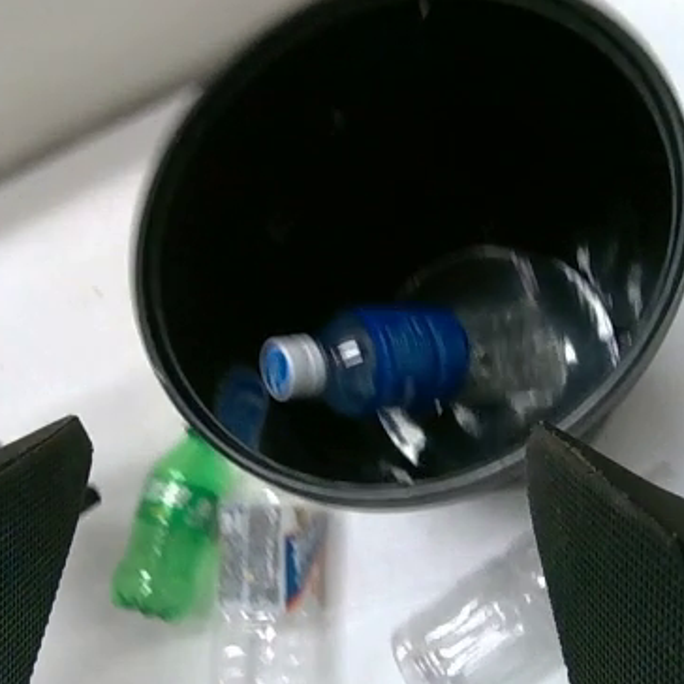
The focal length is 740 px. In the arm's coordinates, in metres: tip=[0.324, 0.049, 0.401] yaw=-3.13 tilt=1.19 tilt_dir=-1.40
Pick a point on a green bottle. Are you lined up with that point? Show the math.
Green bottle: at (170, 551)
Where the gripper would land if it went straight down: (442, 493)
Gap right in the image ≈ -0.252 m
Gap up in the image ≈ -0.018 m
Image right, in the arm's axes = (cos(yaw), sin(yaw)) = (cos(-3.13), sin(-3.13)) = (-1.000, -0.012)
Image up, in the arm's axes = (-sin(yaw), cos(yaw)) = (0.012, -1.000)
Move = gap right · image right + gap up · image up = -0.252 · (-1.000, -0.012) + (-0.018) · (0.012, -1.000) = (0.252, 0.021) m
Target = tip + move = (0.324, 0.049) + (0.252, 0.021) = (0.576, 0.070) m
Distance to move = √(0.252² + 0.021²) = 0.253 m
Lined up (within 0.02 m)? 0.253 ≥ 0.02, so no
